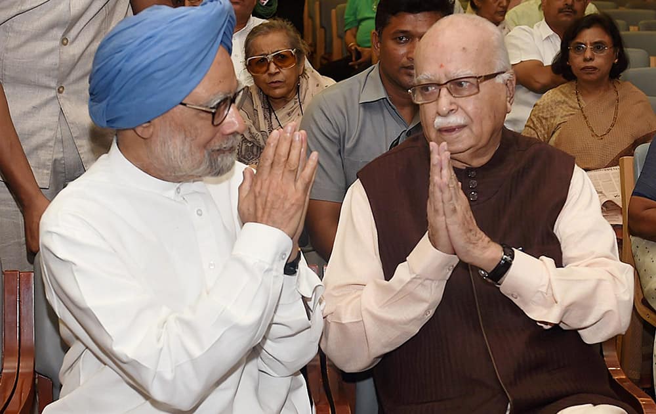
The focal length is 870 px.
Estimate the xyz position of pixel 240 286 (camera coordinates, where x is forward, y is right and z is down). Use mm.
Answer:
(1679, -169, 153)

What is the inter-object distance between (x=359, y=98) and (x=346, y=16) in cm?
295

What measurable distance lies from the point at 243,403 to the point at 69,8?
135 cm

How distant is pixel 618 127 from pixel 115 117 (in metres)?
2.79

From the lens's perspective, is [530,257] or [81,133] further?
[81,133]

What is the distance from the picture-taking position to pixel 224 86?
183 cm

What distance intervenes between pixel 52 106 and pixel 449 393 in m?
1.45

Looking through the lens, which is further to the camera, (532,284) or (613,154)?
(613,154)

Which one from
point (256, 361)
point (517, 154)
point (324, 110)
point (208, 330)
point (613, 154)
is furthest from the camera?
point (613, 154)

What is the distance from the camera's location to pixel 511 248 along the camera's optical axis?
214cm

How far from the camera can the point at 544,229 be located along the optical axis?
226 cm

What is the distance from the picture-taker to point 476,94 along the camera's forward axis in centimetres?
229

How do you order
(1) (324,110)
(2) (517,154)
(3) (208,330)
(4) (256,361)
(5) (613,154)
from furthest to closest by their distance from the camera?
(5) (613,154) → (1) (324,110) → (2) (517,154) → (4) (256,361) → (3) (208,330)

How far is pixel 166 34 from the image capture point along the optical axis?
1.75 meters

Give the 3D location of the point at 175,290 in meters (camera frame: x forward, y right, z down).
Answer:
(1.83, -0.32, 0.17)

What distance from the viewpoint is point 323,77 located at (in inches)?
159

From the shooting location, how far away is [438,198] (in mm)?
2008

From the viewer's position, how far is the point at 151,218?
185 cm

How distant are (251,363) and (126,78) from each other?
0.69 metres

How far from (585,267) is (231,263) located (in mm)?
954

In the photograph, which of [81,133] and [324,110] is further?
[324,110]

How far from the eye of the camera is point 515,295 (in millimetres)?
2115

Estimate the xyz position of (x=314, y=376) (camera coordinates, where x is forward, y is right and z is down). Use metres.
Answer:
(2.31, -0.04, 0.45)
